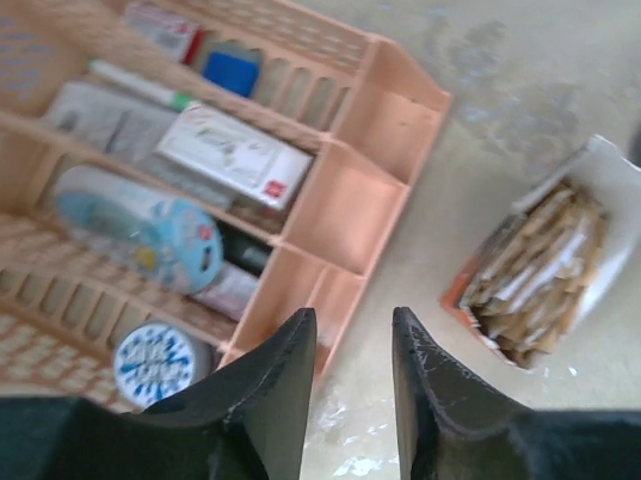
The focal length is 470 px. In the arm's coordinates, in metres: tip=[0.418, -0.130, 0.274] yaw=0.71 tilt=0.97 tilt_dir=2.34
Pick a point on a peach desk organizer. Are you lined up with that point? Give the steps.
Peach desk organizer: at (45, 19)
Where the gripper would land if it went straight down: (390, 309)
Error right in the picture ≈ -0.260 m
Error up in the picture ≈ 0.219 m
Picture right, in the arm's axes = (cos(yaw), sin(yaw)) = (cos(0.71), sin(0.71)) = (0.758, 0.652)
Picture up, in the arm's axes = (-sin(yaw), cos(yaw)) = (-0.652, 0.758)
Move = error right * picture right + error up * picture up = -0.260 * (0.758, 0.652) + 0.219 * (-0.652, 0.758) = (-0.340, -0.004) m
New position = tip + move = (0.418, -0.130) + (-0.340, -0.004) = (0.078, -0.134) m
Distance to move = sqrt((-0.340)^2 + (-0.004)^2) = 0.340 m
Lined up (within 0.02 m)? 0.340 >= 0.02, so no
